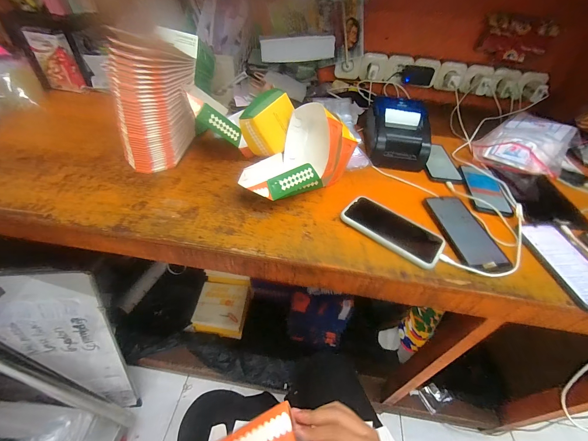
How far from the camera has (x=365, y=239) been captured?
1.500 ft

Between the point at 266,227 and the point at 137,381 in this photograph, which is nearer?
the point at 266,227

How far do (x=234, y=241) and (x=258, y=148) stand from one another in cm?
23.1

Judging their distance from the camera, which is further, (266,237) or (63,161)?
(63,161)

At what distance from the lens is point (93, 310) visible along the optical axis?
2.439 ft

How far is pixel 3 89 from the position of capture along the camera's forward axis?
0.66 metres

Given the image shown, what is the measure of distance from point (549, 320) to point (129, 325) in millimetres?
1235

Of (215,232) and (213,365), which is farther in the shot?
(213,365)

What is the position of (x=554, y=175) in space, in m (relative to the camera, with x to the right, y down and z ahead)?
(0.586, -0.102, 0.595)

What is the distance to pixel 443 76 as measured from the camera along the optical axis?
2.896ft

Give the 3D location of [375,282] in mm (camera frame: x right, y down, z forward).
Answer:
(129, 98, 420)

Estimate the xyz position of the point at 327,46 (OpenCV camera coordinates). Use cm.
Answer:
(10.0, -52.2, 80.5)

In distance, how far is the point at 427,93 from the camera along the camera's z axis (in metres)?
0.96

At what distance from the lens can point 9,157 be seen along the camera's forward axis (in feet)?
1.84

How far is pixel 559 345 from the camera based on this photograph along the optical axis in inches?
30.95

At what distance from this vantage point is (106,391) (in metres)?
0.92

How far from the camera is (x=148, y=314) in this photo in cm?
107.4

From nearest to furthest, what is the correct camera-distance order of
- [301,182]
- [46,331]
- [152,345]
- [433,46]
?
[301,182]
[46,331]
[433,46]
[152,345]

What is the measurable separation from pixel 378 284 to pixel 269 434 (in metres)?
0.25

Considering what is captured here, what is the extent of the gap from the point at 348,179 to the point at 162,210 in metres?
0.37

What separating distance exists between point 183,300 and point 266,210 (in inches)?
33.08

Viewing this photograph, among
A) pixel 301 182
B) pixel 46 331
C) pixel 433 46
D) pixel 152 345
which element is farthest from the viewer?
pixel 152 345

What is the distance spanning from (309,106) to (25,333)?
0.98 metres
